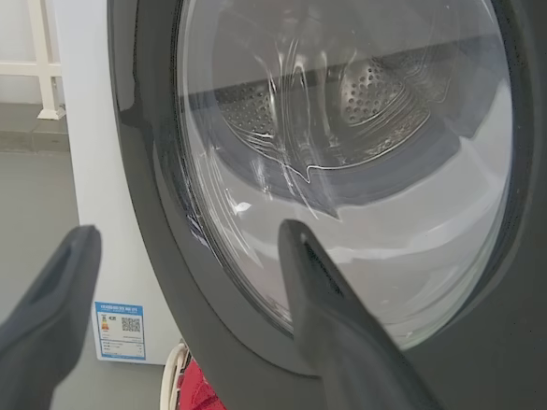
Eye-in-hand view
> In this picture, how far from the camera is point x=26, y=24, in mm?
1096 mm.
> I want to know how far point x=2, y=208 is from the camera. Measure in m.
0.960 m.
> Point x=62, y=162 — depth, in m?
1.143 m.
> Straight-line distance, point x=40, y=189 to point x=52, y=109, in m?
0.271 m.
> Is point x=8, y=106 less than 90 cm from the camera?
No.
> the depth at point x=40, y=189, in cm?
104.1 cm.
